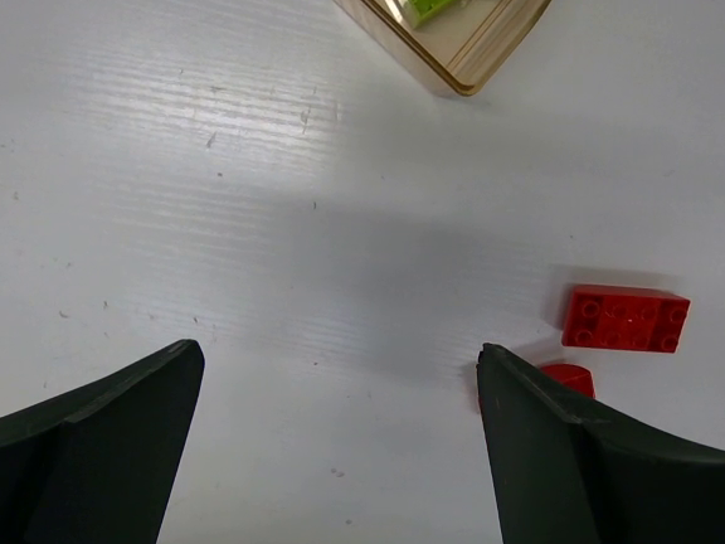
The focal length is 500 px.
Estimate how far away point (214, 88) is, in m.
0.244
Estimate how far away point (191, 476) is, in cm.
31.7
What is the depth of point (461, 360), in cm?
29.1
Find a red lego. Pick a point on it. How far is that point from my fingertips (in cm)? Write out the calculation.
Where the fingertips would meet: at (331, 355), depth: about 14.9 cm
Red lego: at (609, 317), depth: about 26.5 cm
Forward = object depth - fingertip depth = 26.5 - 14.9 = 11.6 cm
Right of the fingertips: about 14.5 cm
Down from the fingertips: about -0.7 cm
Total distance = sqrt(forward^2 + right^2 + down^2) = sqrt(11.6^2 + 14.5^2 + (-0.7)^2) = 18.6 cm
